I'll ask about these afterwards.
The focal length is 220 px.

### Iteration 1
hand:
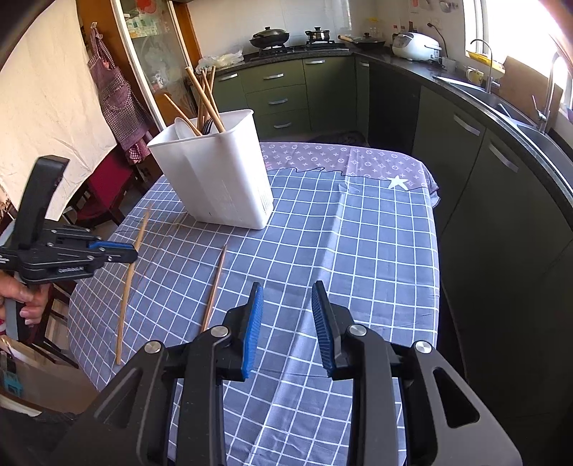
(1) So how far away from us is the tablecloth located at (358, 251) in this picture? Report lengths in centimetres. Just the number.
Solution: 27
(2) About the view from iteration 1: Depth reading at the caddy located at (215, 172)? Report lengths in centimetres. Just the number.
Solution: 24

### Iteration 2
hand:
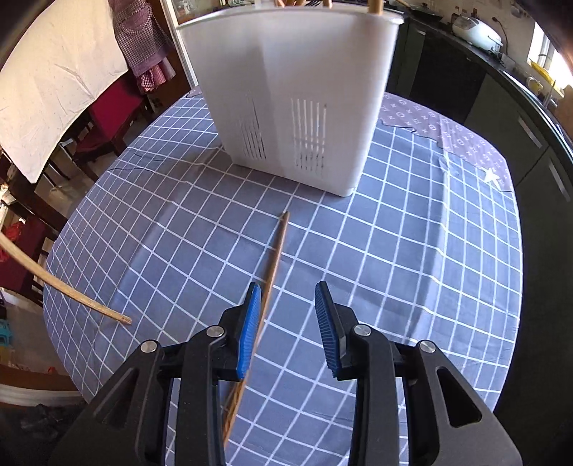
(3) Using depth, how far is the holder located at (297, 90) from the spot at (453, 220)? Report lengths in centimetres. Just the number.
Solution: 19
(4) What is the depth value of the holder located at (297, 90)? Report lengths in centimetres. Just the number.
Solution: 11
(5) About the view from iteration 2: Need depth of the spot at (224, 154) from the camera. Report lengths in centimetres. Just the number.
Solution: 24
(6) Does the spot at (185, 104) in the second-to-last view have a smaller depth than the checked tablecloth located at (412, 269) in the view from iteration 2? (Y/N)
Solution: N
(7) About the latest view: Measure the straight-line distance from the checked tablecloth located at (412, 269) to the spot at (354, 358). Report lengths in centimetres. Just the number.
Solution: 13
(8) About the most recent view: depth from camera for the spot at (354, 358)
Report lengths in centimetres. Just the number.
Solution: 7
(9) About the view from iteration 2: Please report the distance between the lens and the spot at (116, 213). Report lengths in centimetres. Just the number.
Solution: 22
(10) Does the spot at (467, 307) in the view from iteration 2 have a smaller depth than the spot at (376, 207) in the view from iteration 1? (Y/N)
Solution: Y
